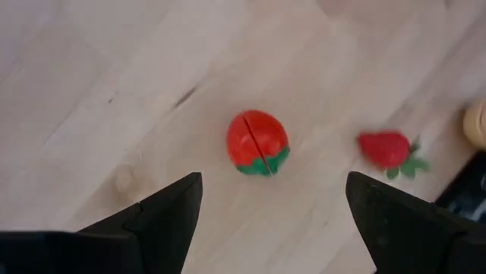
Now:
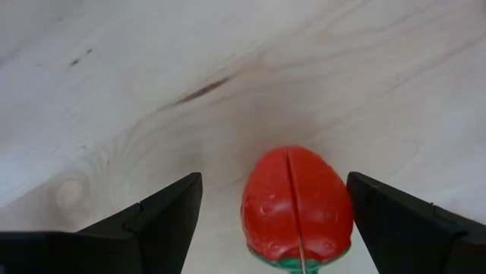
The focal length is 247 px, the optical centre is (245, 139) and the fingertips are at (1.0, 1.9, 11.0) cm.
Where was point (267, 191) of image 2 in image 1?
[237, 136]
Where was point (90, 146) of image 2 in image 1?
[129, 148]
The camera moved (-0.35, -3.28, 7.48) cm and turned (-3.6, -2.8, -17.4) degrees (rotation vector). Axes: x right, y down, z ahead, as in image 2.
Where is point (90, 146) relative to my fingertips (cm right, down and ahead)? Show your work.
Match in image 1: (129, 148)
Lens distortion: small
Corrected for the turn = (129, 148) rotated by (3.6, 2.8, 17.4) degrees = (148, 100)
Parallax in x = 148 − 90 = 58 px
Pixels from centre = 148 − 245 = -97 px
Depth = (focal length × move right − pixels from centre × move ahead) / parallax = (247 × (-0.35) − (-97) × 7.48) / 58 = (-86.45 − (-725.56)) / 58 = 639.11 / 58 = 11.0 cm
Right of the camera = (x − centre x) × depth / focal length = (90 − 245) × 11.0 / 247 = -6.9 cm
Down from the camera = (y − centre y) × depth / focal length = (146 − 139) × 11.0 / 247 = 0.3 cm
From the fingertips = (right, down, depth) − fingertips = (-6.9, 0.3, 11.0) − (1.0, 1.9, 11.0) = (-7.9, -1.6, 0.0) cm
If I closed now, would that point be between the fingertips? no
